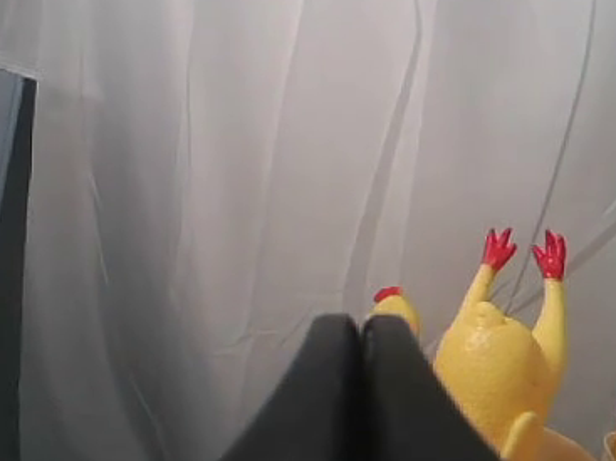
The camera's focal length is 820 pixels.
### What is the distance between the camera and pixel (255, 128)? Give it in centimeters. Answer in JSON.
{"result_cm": 83.9}

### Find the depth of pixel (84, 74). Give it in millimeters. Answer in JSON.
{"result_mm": 894}

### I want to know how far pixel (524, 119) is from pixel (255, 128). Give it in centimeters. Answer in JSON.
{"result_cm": 27.3}

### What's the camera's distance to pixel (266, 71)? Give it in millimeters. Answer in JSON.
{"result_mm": 822}

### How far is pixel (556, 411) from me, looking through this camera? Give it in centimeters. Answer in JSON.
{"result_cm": 87.4}

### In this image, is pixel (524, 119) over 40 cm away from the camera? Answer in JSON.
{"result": true}

